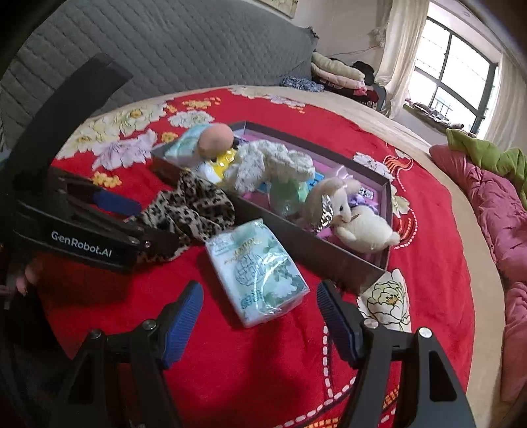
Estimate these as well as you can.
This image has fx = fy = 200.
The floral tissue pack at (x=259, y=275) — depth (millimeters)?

Roughly 142 mm.

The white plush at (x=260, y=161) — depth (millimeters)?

Roughly 172 mm.

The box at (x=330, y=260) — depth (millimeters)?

Roughly 164 mm.

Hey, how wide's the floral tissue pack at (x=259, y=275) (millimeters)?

Roughly 55 mm.

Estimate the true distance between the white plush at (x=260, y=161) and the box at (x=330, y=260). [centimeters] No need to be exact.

About 11 cm.

